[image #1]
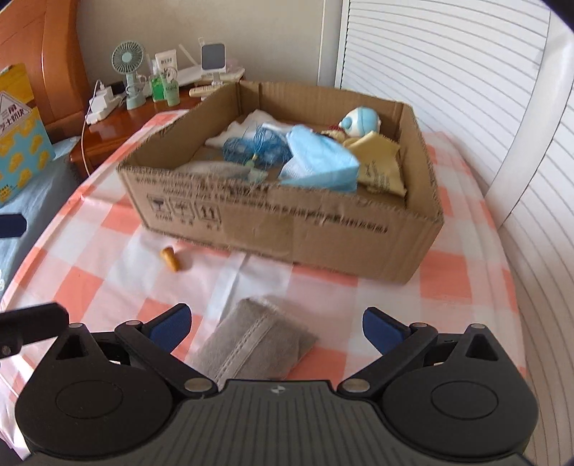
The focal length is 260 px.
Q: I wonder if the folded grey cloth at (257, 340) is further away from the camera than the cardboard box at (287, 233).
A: nope
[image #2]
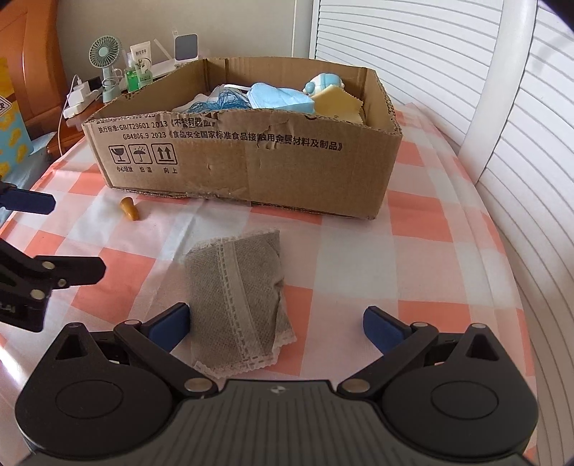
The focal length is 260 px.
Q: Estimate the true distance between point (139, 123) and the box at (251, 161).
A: 91 mm
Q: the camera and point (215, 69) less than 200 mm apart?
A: nope
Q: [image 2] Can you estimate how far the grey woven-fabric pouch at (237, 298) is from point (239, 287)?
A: 6 mm
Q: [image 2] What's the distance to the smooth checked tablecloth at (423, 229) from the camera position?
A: 195 mm
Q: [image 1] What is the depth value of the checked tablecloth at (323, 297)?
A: 203 mm
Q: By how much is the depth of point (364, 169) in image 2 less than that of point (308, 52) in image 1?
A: 604 mm
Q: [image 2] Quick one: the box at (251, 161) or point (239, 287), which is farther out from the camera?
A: the box at (251, 161)
